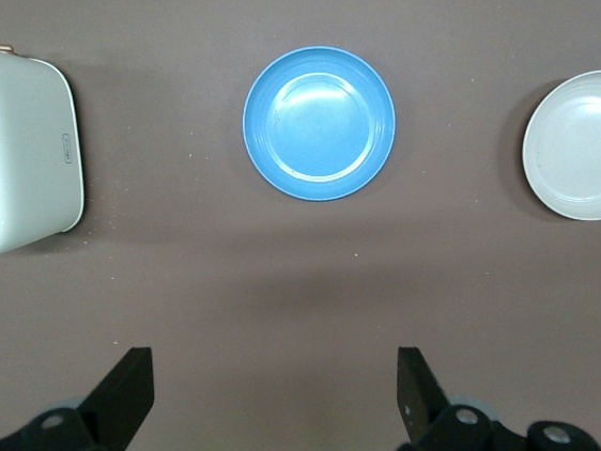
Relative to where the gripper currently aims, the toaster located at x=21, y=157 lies 29 cm left and 8 cm up.
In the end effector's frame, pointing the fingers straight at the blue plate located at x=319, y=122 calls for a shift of 3 cm right and 13 cm up.
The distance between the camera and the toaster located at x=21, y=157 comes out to 44 cm.
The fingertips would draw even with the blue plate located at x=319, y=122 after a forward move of 41 cm.
